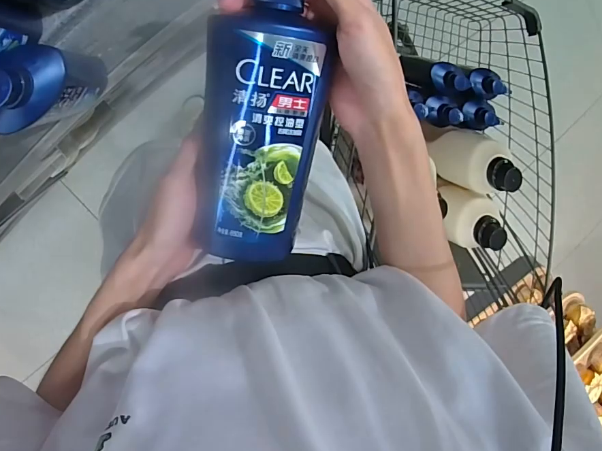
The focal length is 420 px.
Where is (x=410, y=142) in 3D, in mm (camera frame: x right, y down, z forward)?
(81, -60, 293)

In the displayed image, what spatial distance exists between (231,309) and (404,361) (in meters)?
0.127

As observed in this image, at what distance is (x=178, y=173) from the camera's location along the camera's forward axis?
0.306 meters

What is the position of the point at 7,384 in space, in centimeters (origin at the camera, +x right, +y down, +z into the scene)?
(-27.9, 15.2, 31.1)

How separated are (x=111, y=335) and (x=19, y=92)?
21.0 cm

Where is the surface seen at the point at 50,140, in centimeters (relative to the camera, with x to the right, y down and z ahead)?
(-30.8, -11.9, 45.5)

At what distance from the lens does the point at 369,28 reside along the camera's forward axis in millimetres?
242

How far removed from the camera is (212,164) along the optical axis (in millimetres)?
297

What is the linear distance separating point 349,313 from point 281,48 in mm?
188

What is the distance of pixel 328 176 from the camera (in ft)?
1.720

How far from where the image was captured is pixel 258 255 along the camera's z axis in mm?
344

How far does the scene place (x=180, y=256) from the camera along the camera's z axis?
0.344 meters

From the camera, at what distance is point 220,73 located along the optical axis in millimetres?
266

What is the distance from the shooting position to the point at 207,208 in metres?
0.316

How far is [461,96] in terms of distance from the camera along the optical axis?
81.9 cm
